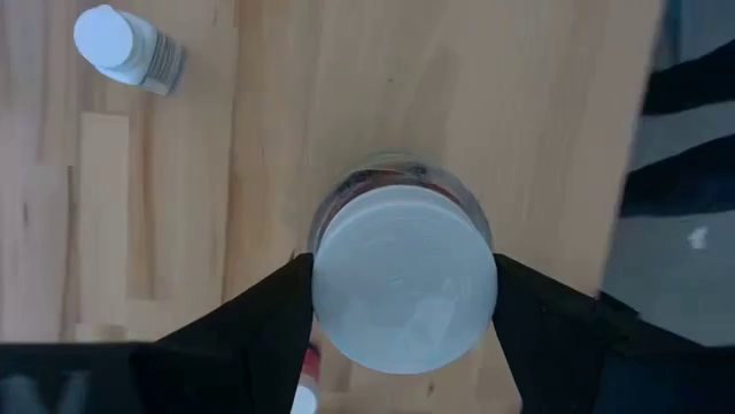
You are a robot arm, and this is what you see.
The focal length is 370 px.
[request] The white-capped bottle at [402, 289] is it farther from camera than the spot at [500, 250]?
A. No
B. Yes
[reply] A. No
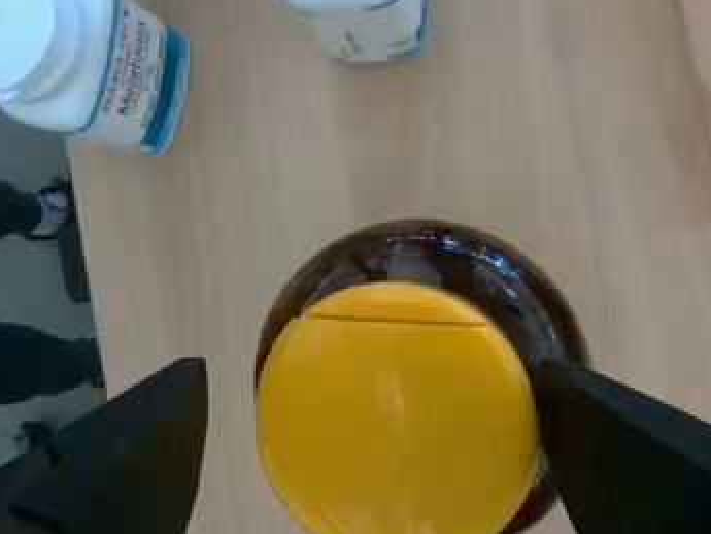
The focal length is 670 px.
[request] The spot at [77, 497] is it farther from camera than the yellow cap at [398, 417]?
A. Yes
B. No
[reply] B. No
